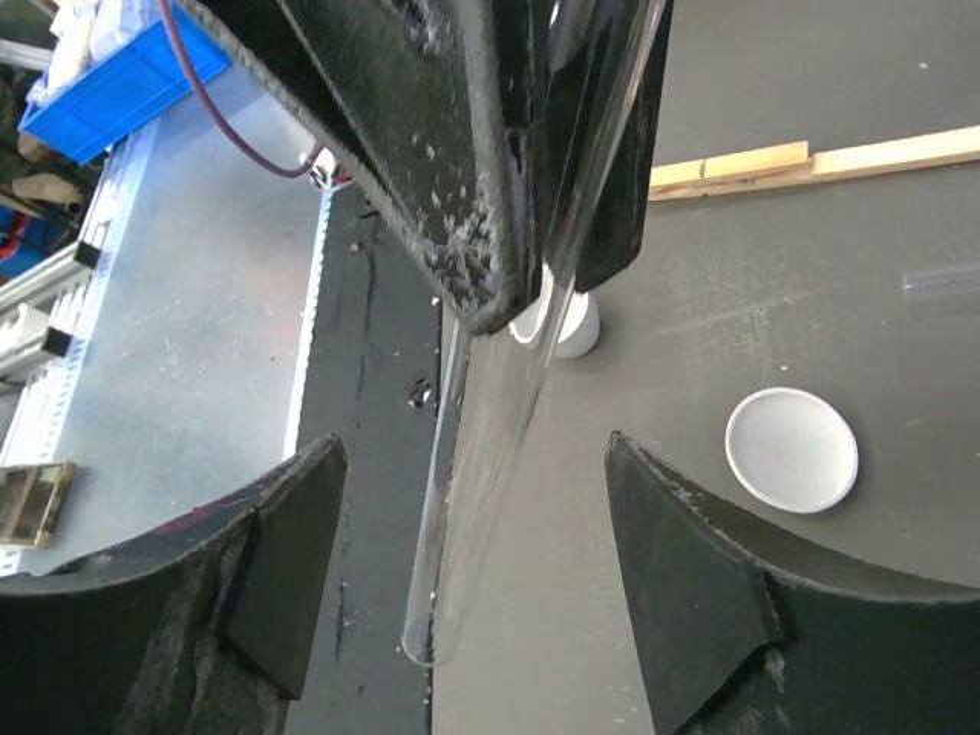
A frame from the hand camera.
**How far laterally do the gripper fingers have to travel to be aligned with the small white cup-like dish at (790, 447), in inches?**
Right 5.1 inches.

**From where this photo was taken, how far away is the wooden stick at (954, 146), in inches?**
10.3 inches.

**left or right to line up w/ the wooden stick at (954, 146)?**
Right.

